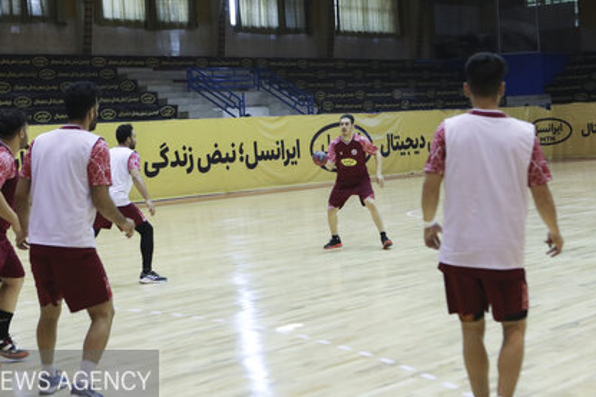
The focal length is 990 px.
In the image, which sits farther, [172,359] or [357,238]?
[357,238]

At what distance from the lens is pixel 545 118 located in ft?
106

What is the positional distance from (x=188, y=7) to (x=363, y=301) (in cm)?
2310

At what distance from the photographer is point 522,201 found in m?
4.32

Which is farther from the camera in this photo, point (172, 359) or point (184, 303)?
point (184, 303)

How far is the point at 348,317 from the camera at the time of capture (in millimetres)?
7413

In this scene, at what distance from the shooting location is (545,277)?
8.89m

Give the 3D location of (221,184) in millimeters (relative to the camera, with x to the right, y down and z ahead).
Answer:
(-1801, -336, 23160)

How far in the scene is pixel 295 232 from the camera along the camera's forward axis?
14002 millimetres

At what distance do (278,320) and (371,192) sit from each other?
5.03 meters

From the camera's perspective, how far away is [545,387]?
5122 mm

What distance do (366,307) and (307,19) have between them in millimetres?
26388

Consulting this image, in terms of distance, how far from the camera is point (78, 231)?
16.7ft

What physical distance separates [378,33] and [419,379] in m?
31.1

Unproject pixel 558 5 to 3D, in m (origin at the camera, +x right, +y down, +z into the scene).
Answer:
(9.76, -7.26, 37.29)

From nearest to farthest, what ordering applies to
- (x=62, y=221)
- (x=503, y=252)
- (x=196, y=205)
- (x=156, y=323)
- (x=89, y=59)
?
1. (x=503, y=252)
2. (x=62, y=221)
3. (x=156, y=323)
4. (x=196, y=205)
5. (x=89, y=59)

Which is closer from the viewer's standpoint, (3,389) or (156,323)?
(3,389)

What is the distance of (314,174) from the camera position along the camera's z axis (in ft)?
83.5

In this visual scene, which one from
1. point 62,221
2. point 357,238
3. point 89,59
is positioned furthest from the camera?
point 89,59

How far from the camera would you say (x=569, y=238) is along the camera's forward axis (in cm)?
1161

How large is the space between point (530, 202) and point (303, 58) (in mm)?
16658

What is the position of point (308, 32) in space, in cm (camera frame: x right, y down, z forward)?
(36, -559, 3330)

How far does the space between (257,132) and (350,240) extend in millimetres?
11645
